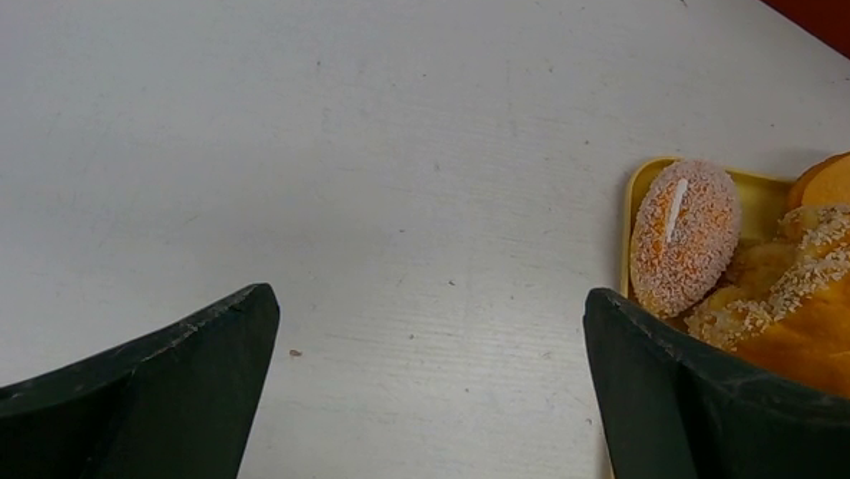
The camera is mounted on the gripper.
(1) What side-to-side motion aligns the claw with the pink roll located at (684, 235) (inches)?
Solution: 5.9 right
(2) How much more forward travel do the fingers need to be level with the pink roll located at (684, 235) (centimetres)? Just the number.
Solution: 13.7
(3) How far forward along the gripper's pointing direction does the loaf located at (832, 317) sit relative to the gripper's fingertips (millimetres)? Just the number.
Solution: 64
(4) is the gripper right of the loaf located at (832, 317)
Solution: Nope.
